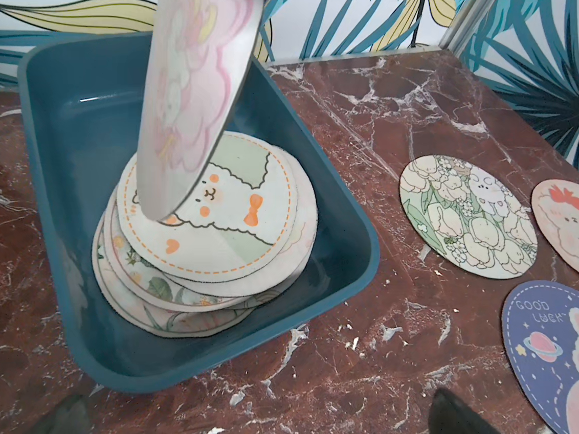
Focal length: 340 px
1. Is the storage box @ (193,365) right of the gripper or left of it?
left
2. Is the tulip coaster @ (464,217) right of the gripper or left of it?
right
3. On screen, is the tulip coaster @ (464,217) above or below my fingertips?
above
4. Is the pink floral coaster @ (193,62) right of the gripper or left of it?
left
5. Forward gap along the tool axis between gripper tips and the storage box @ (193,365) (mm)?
~88 mm
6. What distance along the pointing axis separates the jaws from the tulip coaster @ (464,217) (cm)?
~32.1 cm
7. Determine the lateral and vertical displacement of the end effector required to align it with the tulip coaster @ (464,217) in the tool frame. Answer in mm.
right 261 mm / down 118 mm
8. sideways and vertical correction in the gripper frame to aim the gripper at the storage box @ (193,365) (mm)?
left 41 mm / down 91 mm
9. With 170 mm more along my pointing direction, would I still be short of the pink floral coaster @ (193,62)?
no
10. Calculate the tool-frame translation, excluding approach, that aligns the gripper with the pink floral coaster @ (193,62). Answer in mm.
left 34 mm / up 71 mm
